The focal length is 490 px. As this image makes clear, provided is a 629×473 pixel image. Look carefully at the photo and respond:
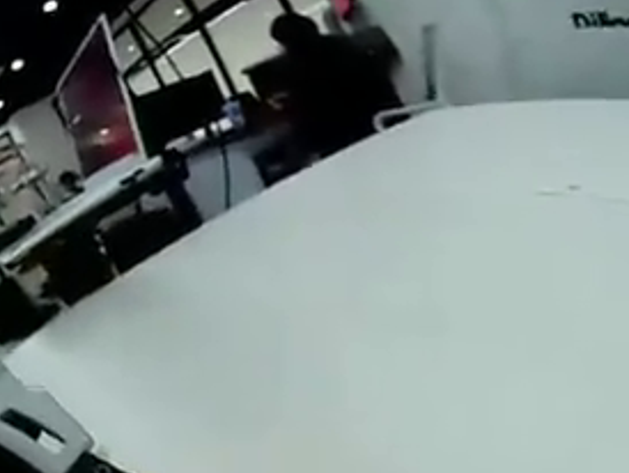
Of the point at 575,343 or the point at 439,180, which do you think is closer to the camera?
the point at 575,343

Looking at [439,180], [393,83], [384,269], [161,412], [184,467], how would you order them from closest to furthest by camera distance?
[184,467], [161,412], [384,269], [439,180], [393,83]

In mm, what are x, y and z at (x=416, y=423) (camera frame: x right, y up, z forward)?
(46, -76, 193)

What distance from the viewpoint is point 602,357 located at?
7.63 inches

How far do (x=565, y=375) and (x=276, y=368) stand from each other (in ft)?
0.512

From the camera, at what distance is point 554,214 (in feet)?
1.130

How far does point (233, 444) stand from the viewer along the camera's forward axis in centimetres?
21.4

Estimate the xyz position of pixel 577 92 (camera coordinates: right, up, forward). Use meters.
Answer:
(0.898, 0.546, 1.443)

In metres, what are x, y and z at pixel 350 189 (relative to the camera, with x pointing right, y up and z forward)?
(0.042, 0.056, 0.568)

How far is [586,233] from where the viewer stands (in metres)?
0.306

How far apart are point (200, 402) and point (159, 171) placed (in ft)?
1.484

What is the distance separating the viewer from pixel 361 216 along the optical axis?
0.463 m

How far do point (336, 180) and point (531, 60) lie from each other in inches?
51.61

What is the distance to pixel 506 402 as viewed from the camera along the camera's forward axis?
188mm

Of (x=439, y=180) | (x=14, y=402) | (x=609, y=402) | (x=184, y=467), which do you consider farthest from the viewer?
(x=439, y=180)

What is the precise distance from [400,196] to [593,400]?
0.331 metres

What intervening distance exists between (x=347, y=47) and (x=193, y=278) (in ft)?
6.279

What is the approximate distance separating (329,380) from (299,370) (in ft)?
0.075

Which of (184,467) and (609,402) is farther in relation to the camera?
(184,467)

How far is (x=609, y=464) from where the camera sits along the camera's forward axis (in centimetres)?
14.1

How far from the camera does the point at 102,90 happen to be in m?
0.672

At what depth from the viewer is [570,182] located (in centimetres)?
39.4

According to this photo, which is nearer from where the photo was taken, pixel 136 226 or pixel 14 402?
pixel 14 402
